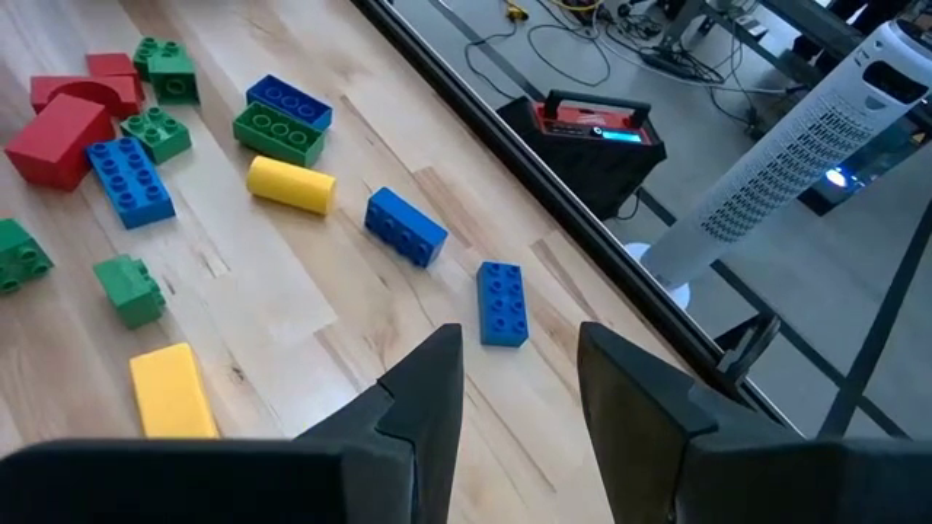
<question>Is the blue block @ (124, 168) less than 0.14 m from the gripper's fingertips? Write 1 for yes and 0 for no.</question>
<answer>0</answer>
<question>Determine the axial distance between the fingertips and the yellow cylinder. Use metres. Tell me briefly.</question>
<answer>Around 0.259 m forward.</answer>
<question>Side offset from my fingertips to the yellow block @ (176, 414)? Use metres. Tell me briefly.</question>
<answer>Looks like 0.166 m left.</answer>
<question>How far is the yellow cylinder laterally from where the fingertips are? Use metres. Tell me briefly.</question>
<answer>From here, 0.154 m left.</answer>
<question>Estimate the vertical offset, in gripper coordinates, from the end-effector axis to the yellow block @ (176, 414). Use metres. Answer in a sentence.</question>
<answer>It's 0.105 m down in the gripper's frame.</answer>
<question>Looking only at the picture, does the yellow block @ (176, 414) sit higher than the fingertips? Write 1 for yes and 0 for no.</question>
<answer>0.</answer>
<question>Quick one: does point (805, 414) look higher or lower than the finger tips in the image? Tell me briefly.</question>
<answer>In the image, point (805, 414) appears lower than the finger tips.</answer>
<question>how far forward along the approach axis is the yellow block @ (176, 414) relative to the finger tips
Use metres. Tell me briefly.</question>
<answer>0.108 m or so.</answer>
